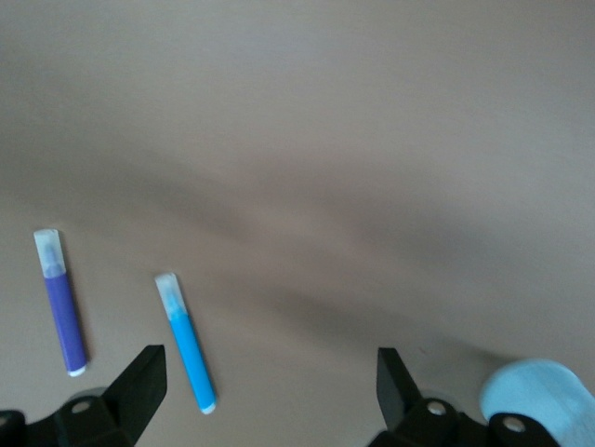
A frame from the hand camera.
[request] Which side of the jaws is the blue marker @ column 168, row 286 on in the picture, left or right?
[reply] left
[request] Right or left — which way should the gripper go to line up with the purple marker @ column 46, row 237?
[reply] left
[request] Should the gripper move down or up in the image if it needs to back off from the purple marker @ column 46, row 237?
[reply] down
